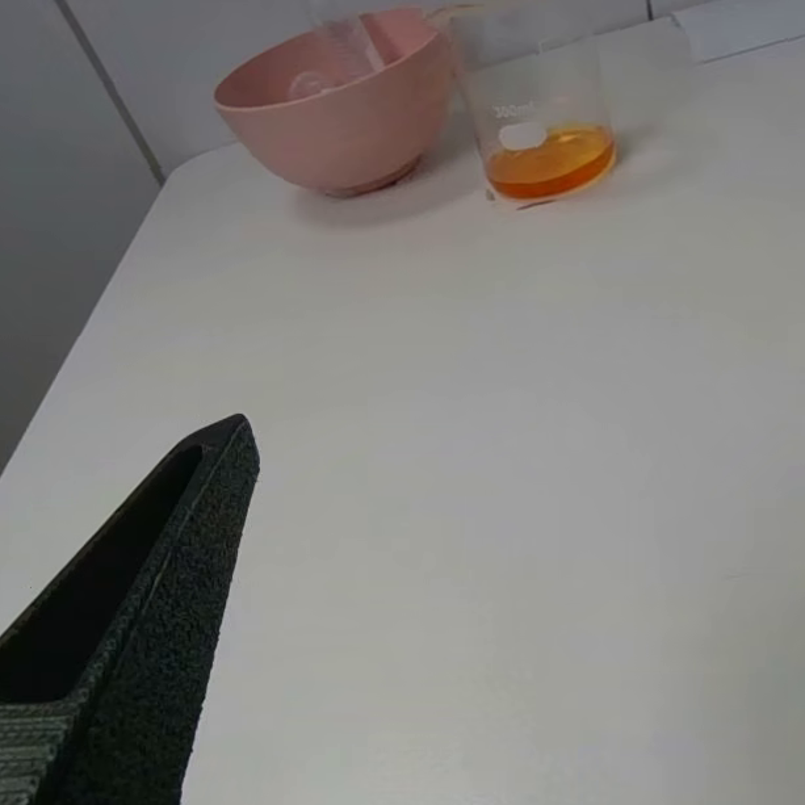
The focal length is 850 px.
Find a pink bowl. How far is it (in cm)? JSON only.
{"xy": [340, 142], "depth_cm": 47.7}
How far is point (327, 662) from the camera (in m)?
0.272
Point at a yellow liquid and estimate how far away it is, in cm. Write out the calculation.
Position in the image: (539, 172)
Edge pixels: (494, 187), (612, 138)
Size in pixels = sqrt((612 - 494)^2 + (187 - 138)^2) = 128 px
Physical size ≈ 6.8 cm
Distance from the camera = focal length * physical size / size in pixels = 850 * 6.8 / 128 = 45.2 cm
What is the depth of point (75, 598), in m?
0.084
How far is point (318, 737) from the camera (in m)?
0.253
